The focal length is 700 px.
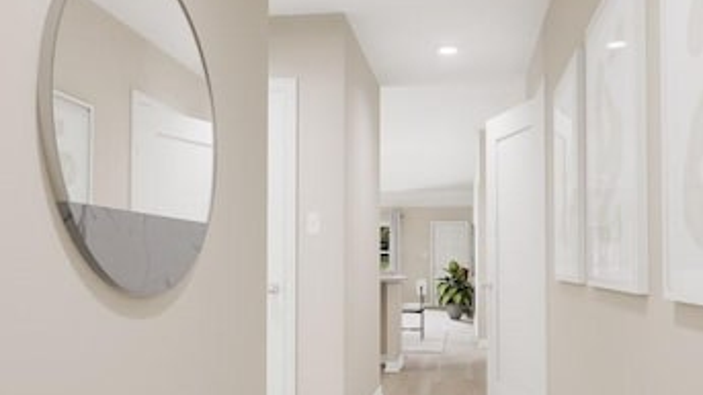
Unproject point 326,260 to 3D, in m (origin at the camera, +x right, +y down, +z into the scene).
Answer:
(-0.13, 0.35, 3.86)

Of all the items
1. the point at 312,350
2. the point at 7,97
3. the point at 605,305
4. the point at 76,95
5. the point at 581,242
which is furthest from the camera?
the point at 312,350

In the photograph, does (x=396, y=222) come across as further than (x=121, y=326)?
Yes

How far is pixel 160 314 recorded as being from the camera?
1.81 meters

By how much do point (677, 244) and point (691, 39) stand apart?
16.3 inches

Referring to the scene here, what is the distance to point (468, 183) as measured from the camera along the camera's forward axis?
1245 centimetres

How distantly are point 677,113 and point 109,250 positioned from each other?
124cm

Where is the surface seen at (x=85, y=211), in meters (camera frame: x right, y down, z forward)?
(-0.54, 0.03, 1.45)

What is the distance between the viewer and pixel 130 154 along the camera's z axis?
168 cm

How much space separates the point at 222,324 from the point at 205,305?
0.16 m

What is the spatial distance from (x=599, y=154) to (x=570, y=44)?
0.87 m

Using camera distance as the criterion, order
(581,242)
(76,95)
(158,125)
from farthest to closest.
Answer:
(581,242) → (158,125) → (76,95)

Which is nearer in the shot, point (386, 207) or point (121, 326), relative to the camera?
point (121, 326)

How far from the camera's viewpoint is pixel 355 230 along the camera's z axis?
4259 mm

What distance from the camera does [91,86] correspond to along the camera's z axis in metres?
1.52

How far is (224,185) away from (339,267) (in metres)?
1.64

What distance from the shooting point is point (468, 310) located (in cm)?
1184

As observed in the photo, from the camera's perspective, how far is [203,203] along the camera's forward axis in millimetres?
2055

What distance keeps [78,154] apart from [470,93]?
4.88 metres

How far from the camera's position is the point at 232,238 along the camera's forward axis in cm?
235

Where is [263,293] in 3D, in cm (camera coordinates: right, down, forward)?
(-34, 38, 271)

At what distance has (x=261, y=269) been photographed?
268cm

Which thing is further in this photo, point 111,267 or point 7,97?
point 111,267
